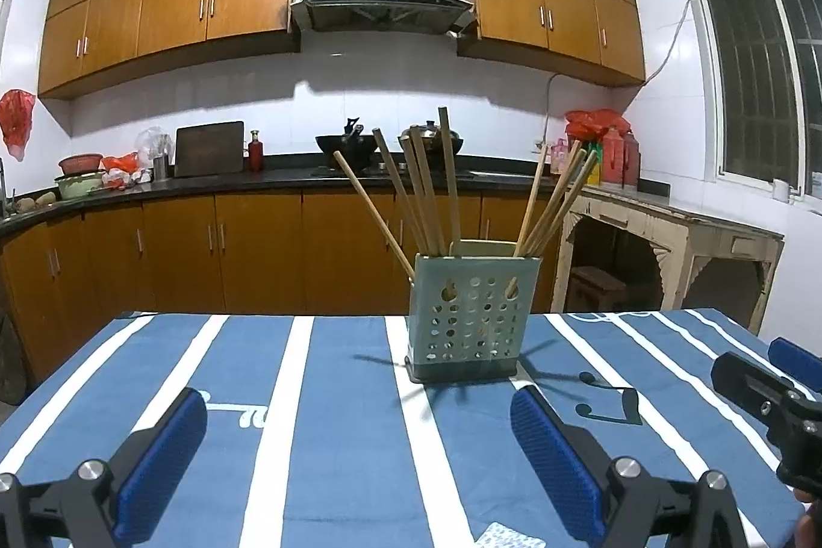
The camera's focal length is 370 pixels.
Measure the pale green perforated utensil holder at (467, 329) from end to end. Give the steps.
Actual span ~ 15.7 cm
Edge pixels: (469, 380), (477, 240)
Apparent span = sqrt((477 - 469)**2 + (380 - 240)**2) = 140 px
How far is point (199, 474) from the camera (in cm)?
25.5
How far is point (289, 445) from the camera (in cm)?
29.7
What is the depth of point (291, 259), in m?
1.556
